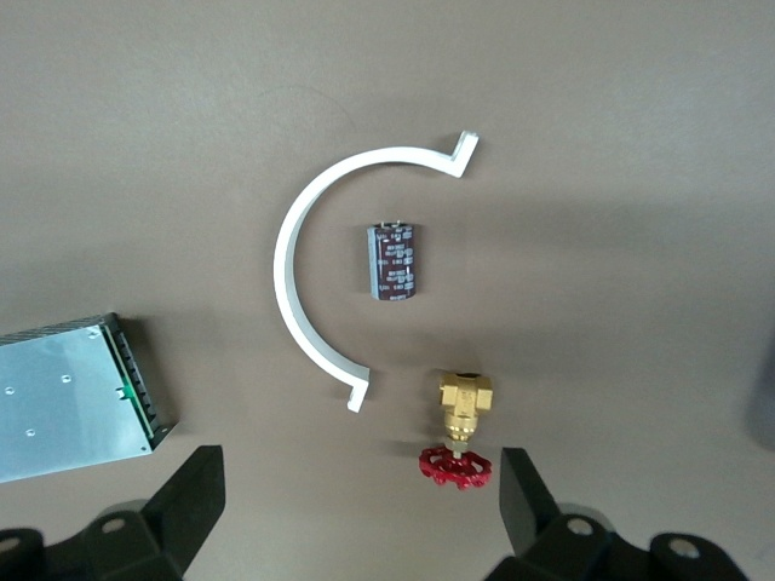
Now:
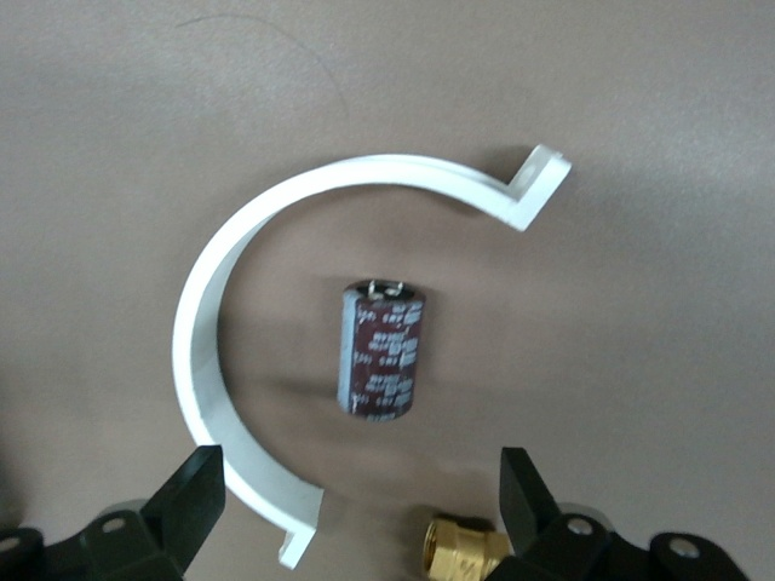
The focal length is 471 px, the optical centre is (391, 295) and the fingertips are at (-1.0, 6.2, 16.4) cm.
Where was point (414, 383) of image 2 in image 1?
[415, 276]
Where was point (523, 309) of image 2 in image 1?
[474, 228]
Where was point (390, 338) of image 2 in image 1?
[396, 247]
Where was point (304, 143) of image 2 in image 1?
[333, 149]
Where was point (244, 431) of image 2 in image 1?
[316, 332]
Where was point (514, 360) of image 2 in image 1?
[474, 260]
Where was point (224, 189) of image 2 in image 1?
[291, 182]
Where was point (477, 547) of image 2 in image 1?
[470, 385]
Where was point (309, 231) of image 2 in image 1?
[341, 200]
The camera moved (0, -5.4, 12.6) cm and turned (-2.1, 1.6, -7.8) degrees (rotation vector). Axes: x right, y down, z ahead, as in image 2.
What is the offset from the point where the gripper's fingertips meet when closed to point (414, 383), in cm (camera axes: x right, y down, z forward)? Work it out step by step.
In image 1: (415, 276)
Lens distortion: small
Corrected for the turn = (415, 276) rotated by (2.1, -1.6, 7.8) degrees = (405, 261)
Parallax in y = 261 - 383 = -122 px
Pixels from centre = 261 - 295 = -34 px
Depth = (focal length * move down - pixels from centre * move ahead) / parallax = (471 * (-5.4) - (-34) * 12.6) / (-122) = (-2543.4 - (-428.4)) / (-122) = -2115 / (-122) = 17.3 cm
Right of the camera = (x - centre x) * depth / focal length = (414 - 391) * 17.3 / 471 = 0.8 cm
Down from the camera = (y - centre y) * depth / focal length = (383 - 295) * 17.3 / 471 = 3.2 cm
Offset = (right, down, depth) - fingertips = (0.8, 3.2, 17.3) - (-1.0, 6.2, 16.4) = (1.8, -3.0, 0.9) cm
Would the fingertips close on that exact spot? no
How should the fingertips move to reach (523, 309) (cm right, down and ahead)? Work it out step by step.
In image 1: (474, 228)
Lens distortion: small
Corrected for the turn = (474, 228) rotated by (2.1, -1.6, 7.8) degrees = (470, 222)
Parallax in y = 222 - 309 = -87 px
Pixels from centre = 222 - 295 = -73 px
Depth = (focal length * move down - pixels from centre * move ahead) / parallax = (471 * (-5.4) - (-73) * 12.6) / (-87) = (-2543.4 - (-919.8)) / (-87) = -1623.6 / (-87) = 18.7 cm
Right of the camera = (x - centre x) * depth / focal length = (523 - 391) * 18.7 / 471 = 5.2 cm
Down from the camera = (y - centre y) * depth / focal length = (309 - 295) * 18.7 / 471 = 0.6 cm
Offset = (right, down, depth) - fingertips = (5.2, 0.6, 18.7) - (-1.0, 6.2, 16.4) = (6.2, -5.6, 2.3) cm
Would the fingertips close on that exact spot? no
